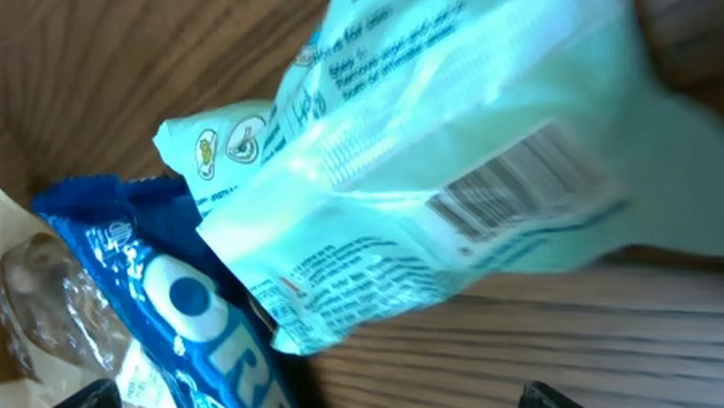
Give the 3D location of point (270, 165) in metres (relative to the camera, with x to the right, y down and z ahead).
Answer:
(-0.018, -0.007, 0.099)

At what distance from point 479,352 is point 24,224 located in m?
0.215

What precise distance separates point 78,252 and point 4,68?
171mm

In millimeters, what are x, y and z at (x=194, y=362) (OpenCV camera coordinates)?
(-50, 47, 152)

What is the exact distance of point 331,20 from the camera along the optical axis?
0.088 metres

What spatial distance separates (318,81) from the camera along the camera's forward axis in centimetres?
9.0

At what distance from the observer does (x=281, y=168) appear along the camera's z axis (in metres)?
0.097

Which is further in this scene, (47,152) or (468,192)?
(47,152)

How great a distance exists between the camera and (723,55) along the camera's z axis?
9.4 cm

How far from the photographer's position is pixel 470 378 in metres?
0.147

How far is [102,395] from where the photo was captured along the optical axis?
0.271 feet

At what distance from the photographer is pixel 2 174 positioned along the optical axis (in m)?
0.310

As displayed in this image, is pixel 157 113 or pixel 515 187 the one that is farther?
pixel 157 113

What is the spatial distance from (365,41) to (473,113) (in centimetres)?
2.1

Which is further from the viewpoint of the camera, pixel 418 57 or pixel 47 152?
pixel 47 152

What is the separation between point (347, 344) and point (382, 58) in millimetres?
111

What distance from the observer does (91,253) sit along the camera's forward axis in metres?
0.152
